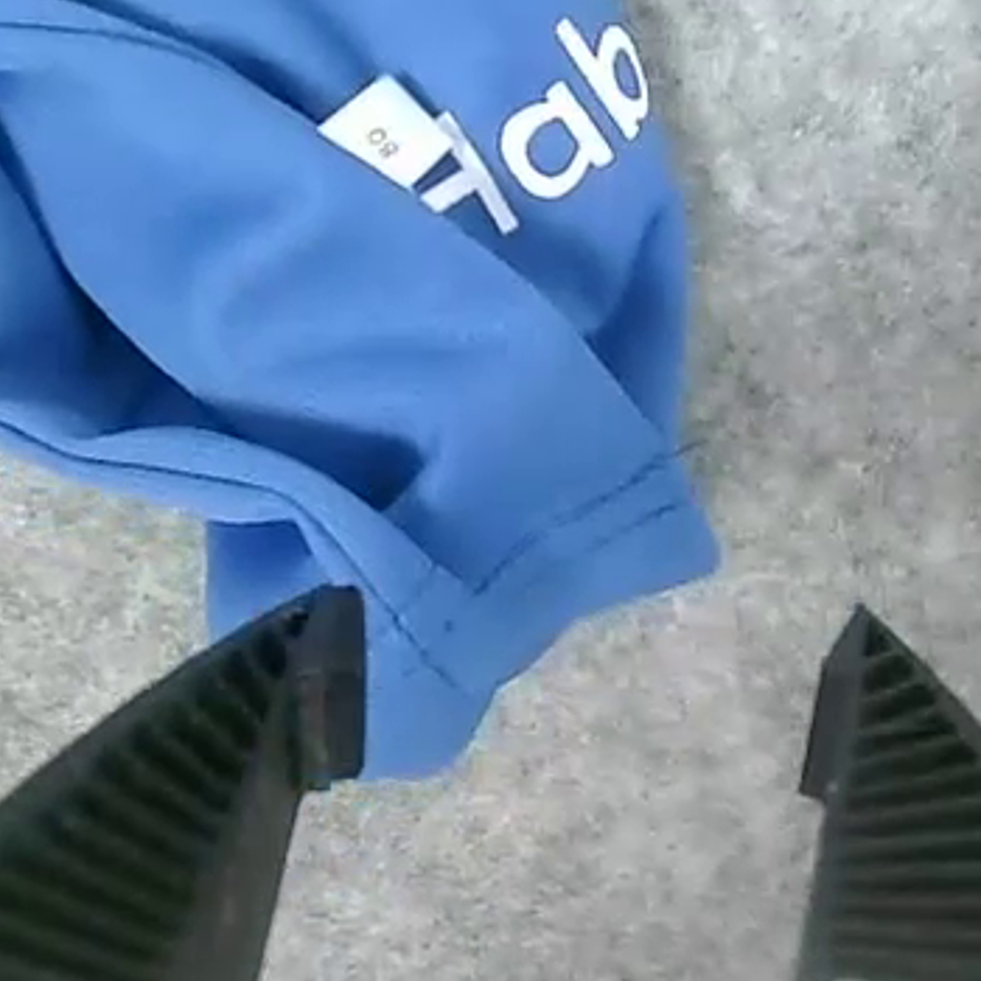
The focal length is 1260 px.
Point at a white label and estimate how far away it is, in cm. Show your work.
Pixel: (379, 127)
Edges: (355, 101), (426, 172)
Size in pixels = sqrt((426 - 355)**2 + (172 - 101)**2) = 100 px
True size ~ 1.5 cm
Distance from the camera = focal length * true size / size in pixels = 1260 * 1.5 / 100 = 18.9 cm
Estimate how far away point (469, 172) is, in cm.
19.1
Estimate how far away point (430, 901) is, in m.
0.248
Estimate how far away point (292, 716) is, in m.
0.114
